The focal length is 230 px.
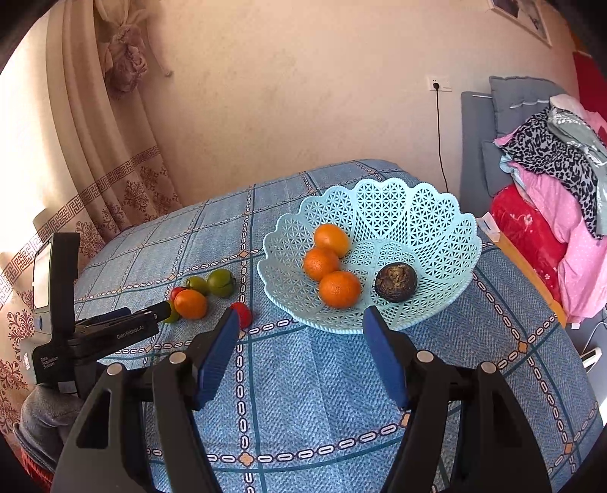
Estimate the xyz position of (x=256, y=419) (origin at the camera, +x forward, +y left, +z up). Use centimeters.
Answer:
(15.2, 3.7, -13.9)

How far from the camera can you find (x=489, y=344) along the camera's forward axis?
5.47 inches

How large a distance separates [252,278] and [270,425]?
179 millimetres

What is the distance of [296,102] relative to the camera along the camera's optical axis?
95.0 cm

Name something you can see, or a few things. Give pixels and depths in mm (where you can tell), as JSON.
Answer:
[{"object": "pale blue lattice basket", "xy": [429, 212], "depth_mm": 241}, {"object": "dark round fruit", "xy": [395, 283], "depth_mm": 194}, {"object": "black cord", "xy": [438, 125]}]

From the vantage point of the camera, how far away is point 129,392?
54mm

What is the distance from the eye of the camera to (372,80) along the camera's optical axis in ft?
2.94

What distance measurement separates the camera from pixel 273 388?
0.17m

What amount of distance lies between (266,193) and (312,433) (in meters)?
0.44

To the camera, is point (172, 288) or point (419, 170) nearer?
point (172, 288)

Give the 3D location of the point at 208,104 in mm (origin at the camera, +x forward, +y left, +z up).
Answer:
(894, 443, 697)

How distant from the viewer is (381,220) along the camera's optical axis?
0.936 feet

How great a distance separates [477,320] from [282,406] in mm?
187

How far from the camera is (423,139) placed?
3.580 ft

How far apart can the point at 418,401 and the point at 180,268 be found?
362mm

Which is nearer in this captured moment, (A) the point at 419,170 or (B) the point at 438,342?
(B) the point at 438,342

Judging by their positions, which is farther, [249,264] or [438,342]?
[249,264]

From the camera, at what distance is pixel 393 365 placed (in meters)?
0.07
